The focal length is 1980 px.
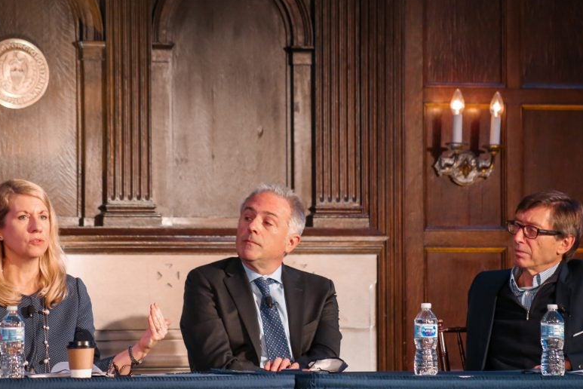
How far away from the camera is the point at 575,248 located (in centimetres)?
803

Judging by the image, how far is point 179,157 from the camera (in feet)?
37.2

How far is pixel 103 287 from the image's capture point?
1077 centimetres

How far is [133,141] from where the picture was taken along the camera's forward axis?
437 inches

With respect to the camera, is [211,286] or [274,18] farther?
[274,18]

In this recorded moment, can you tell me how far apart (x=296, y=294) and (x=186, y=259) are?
3.08m

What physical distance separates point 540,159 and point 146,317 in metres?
2.64

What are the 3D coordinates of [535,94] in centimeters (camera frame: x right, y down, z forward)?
(145, -59, 1180)

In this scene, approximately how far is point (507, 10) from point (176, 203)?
91.0 inches

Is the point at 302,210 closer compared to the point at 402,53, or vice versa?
the point at 302,210

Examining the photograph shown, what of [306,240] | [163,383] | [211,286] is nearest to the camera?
[163,383]

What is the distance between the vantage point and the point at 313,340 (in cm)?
790

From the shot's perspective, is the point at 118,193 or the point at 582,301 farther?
the point at 118,193

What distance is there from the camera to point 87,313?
7.84 m

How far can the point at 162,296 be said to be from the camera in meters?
10.8

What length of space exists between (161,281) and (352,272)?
1.11m

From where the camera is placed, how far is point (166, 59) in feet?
36.9

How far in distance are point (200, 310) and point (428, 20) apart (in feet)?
15.2

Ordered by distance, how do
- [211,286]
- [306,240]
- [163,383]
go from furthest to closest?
[306,240], [211,286], [163,383]

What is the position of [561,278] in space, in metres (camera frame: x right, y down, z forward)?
(1.06, 0.33, 7.81)

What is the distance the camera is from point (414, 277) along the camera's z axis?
11.6 meters

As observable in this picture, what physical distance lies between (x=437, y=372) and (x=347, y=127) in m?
5.03

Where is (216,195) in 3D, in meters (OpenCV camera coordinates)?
(-0.43, 0.01, 11.38)
